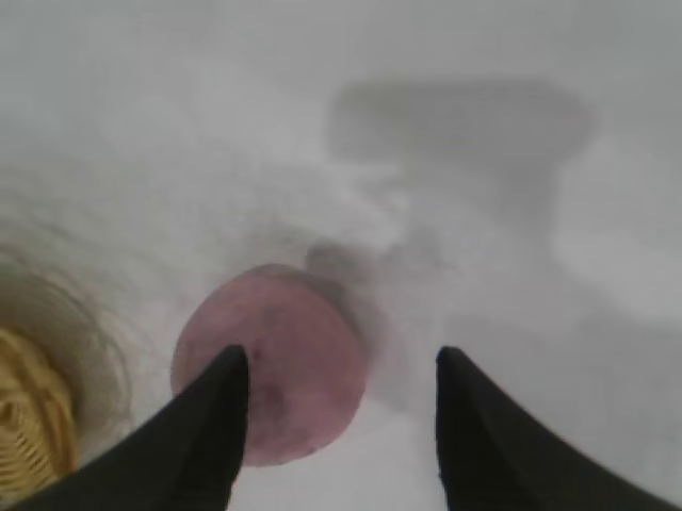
### What's the camera depth reading for the surface at (94,226)?
0.227 m.

### Give me the depth of the surface at (521,312).
0.183 m.

### Tell me the distance between the camera and the surface at (187,298).
0.219 m.

### Checking: how far is the surface at (388,134) from the surface at (94,226)?
0.128 m.

### Measured from the camera, is the surface at (218,480) farther than the surface at (388,134)?
No.

